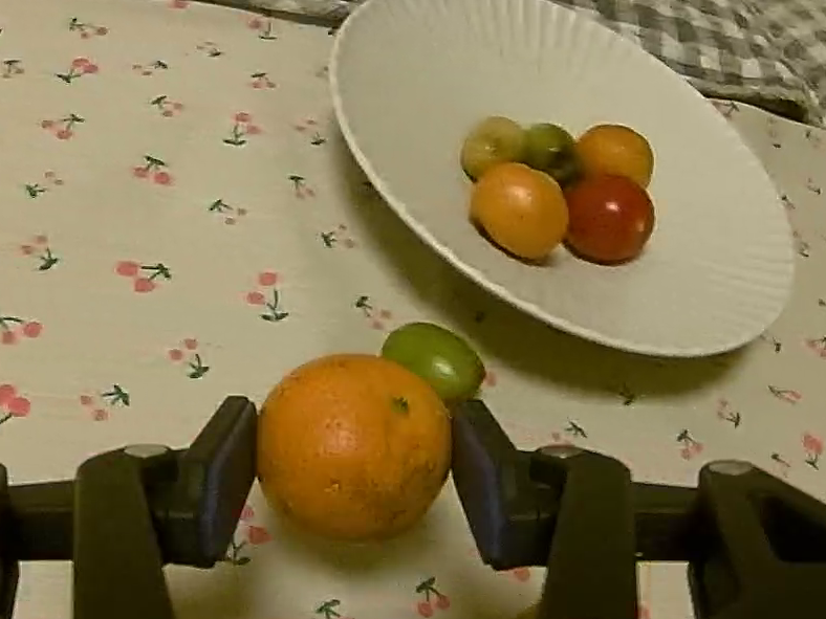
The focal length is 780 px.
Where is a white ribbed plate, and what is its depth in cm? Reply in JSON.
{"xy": [427, 60], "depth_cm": 32.9}
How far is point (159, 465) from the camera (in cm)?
10.7
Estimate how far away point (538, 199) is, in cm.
26.2
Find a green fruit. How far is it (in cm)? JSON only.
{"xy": [427, 349], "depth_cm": 22.6}
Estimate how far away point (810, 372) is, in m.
0.307
